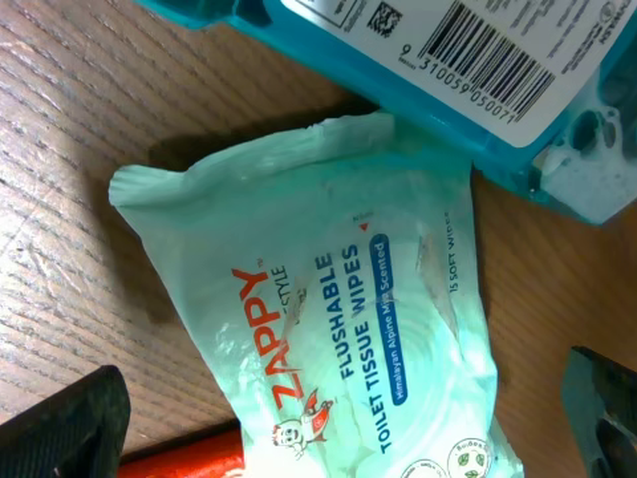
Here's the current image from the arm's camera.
Query: Before grasping the blue mouthwash bottle, what lateral and vertical alignment move is needed? A rough figure will do.
Result: Right by 0.05 m, then up by 0.06 m
Query: Before grasping the pale green soft packet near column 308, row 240, what lateral and vertical alignment move is needed? A rough figure will do.
Result: Left by 0.00 m, then up by 0.03 m
Query: Along the gripper's forward direction, how far do the fingertips have left to the blue mouthwash bottle? A rough figure will do.
Result: About 0.01 m
